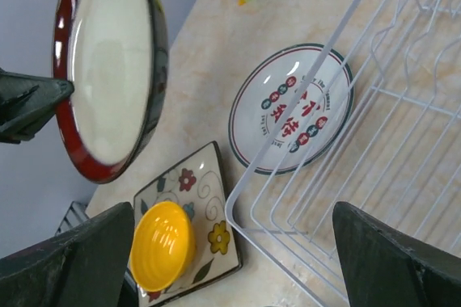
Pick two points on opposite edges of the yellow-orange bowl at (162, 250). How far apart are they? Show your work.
True span ≈ 12.4 cm
Edges: (154, 291), (172, 202)
Span in the image = √((172 − 154)² + (291 − 202)²) = 91 px
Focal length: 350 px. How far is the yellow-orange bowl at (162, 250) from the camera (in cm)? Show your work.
Distance = focal length × true span / span in the image = 350 × 12.4 / 91 = 47.7 cm
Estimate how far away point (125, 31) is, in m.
0.274
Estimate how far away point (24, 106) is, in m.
0.353
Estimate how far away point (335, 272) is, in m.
0.391
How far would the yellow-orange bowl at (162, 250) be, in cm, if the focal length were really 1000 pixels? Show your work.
Distance = focal length × true span / span in the image = 1000 × 12.4 / 91 = 136.3 cm
